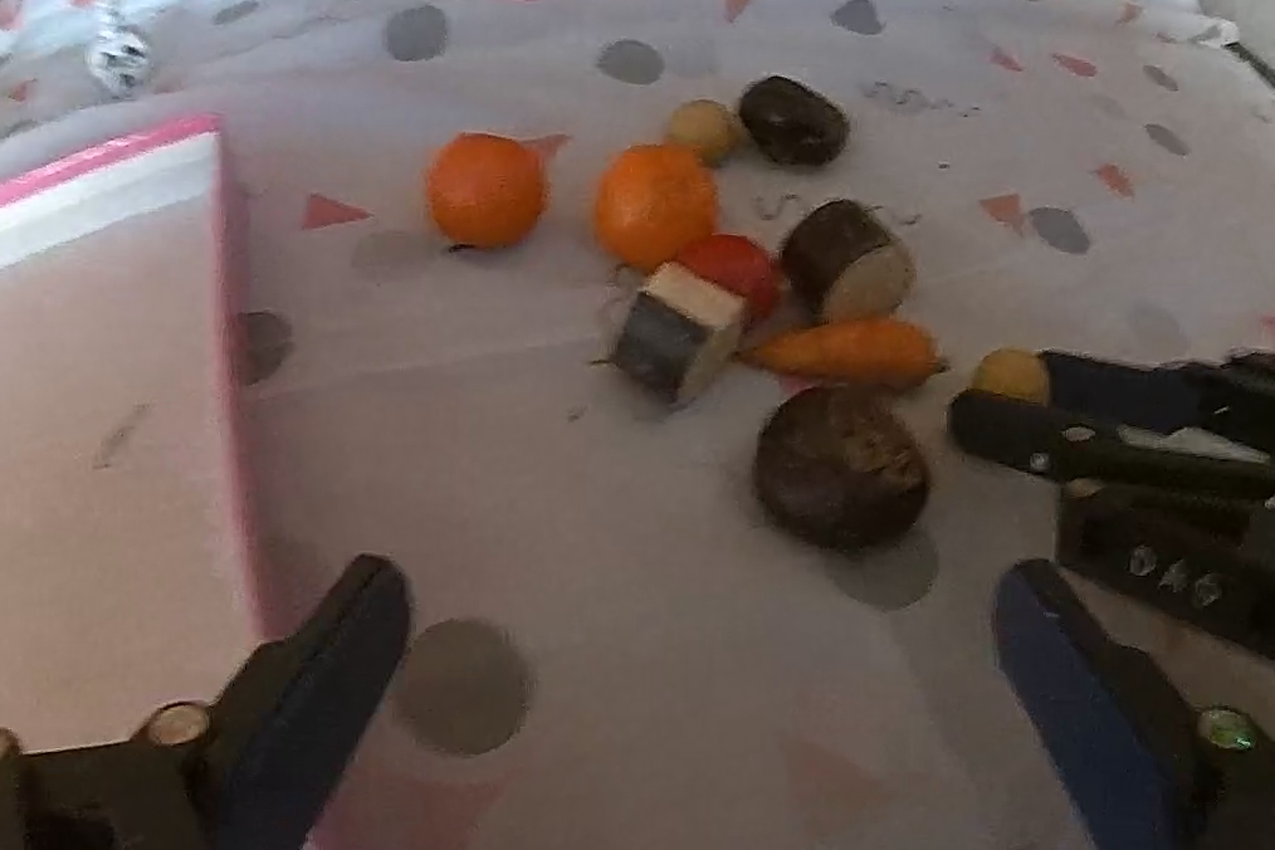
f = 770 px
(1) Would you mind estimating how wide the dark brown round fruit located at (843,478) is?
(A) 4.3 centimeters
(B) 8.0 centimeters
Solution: A
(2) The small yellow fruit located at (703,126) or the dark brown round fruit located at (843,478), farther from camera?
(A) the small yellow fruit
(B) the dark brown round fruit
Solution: A
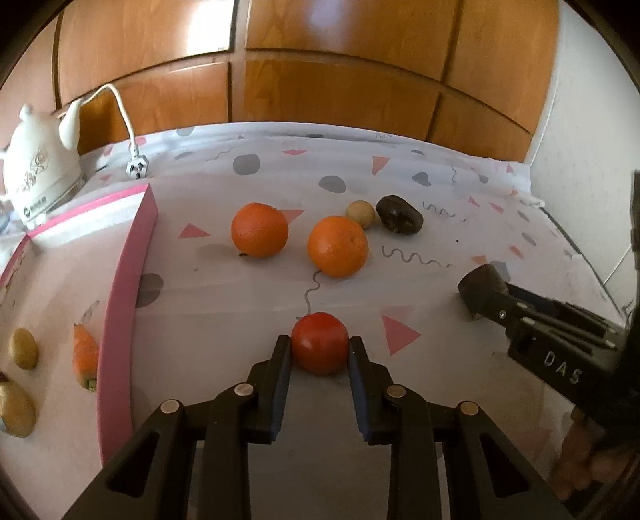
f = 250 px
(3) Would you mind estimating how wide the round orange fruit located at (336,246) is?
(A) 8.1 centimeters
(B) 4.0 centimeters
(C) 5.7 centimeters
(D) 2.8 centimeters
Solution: B
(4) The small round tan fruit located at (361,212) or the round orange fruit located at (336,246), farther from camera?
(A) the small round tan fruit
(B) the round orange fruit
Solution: A
